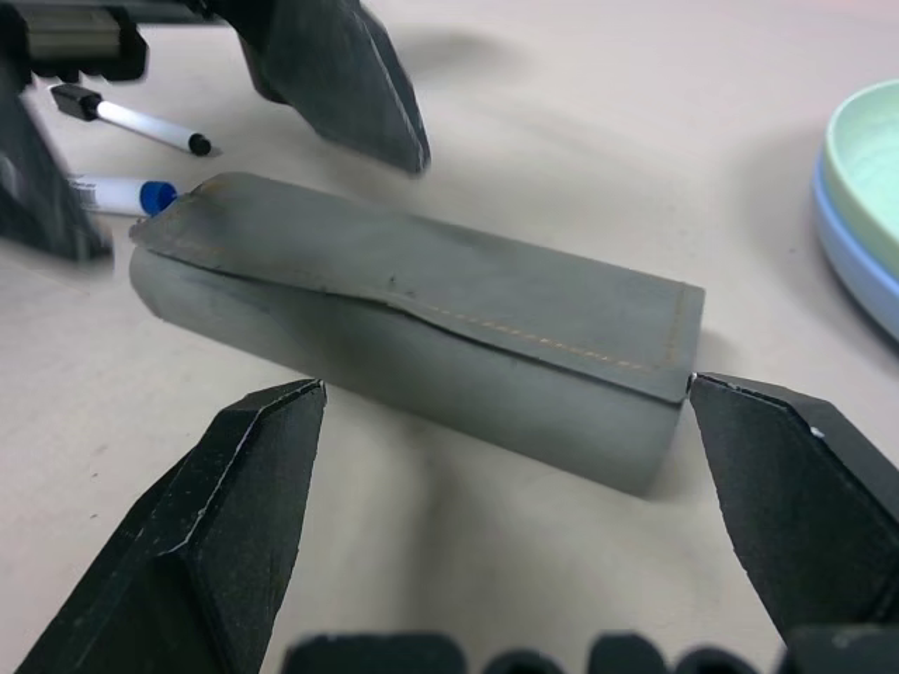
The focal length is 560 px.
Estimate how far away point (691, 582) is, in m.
0.114
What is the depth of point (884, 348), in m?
0.158
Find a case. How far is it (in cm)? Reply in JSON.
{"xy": [422, 323], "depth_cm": 12.8}
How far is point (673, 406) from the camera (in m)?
0.114
